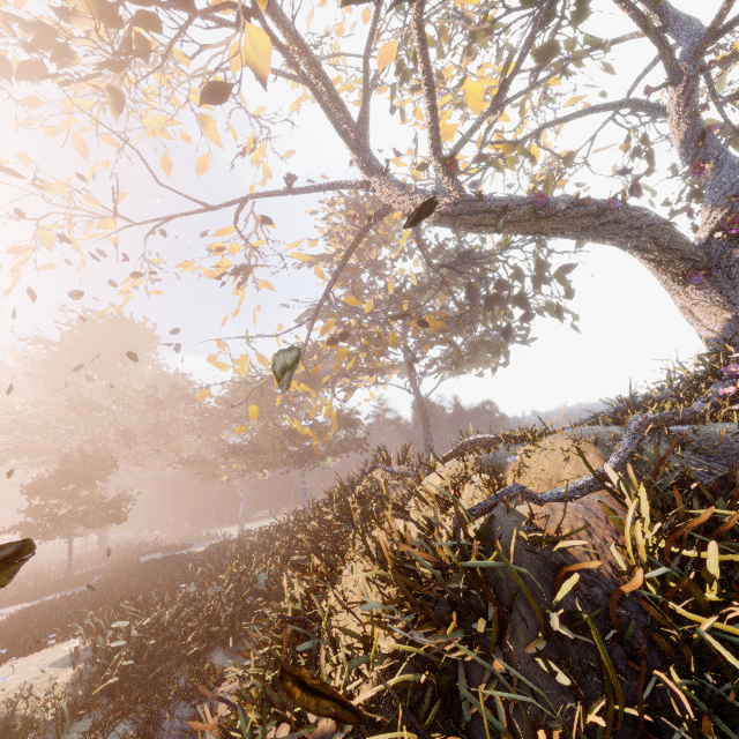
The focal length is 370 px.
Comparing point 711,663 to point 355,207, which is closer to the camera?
point 711,663

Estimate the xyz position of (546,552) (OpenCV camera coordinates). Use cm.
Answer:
(196, 203, 409)

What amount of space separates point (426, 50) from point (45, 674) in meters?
19.3

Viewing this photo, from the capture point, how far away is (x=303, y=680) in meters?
1.52

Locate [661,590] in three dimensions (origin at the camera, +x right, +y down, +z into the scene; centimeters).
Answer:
(308, 234, 391)

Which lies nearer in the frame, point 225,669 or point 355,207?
point 225,669

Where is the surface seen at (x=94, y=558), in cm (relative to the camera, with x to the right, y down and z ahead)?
(-2688, 1843, 3606)

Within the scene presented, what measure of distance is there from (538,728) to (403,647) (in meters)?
1.50

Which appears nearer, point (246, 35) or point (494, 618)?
point (494, 618)

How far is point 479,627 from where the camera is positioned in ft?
12.0

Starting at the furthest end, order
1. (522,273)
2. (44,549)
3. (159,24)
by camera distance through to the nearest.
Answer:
(44,549) > (522,273) > (159,24)

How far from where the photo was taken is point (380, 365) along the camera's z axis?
107 feet

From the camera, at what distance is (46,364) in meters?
39.3

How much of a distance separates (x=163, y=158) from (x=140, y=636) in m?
17.1

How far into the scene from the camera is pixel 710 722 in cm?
265

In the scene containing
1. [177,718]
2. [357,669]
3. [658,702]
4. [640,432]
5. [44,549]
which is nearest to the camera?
[658,702]

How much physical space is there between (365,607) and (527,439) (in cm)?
601

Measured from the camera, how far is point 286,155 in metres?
20.2

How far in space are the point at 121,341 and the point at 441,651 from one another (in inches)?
1957

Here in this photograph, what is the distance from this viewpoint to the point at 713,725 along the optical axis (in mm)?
2867

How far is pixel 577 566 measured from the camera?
352cm

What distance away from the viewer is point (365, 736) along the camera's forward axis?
3906 millimetres

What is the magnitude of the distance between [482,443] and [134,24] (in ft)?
55.6
